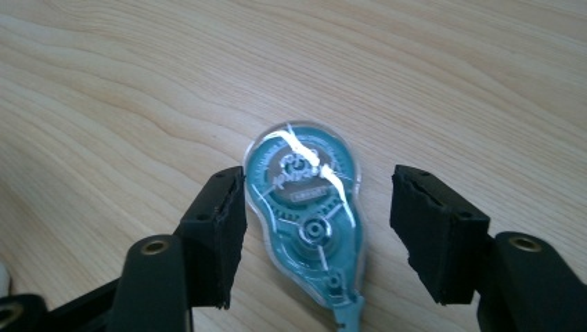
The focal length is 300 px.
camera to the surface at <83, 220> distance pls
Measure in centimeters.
The camera sees the surface at <83, 220> at a depth of 13.9 cm.
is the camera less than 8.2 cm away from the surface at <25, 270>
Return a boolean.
false
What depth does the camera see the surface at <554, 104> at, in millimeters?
Seen from the camera, the surface at <554, 104> lies at a depth of 153 mm.
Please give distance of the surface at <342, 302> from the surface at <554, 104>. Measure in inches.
The segment joining the surface at <342, 302> and the surface at <554, 104> has a length of 5.8 in.
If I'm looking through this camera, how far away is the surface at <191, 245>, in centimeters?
The surface at <191, 245> is at a depth of 6.8 cm.
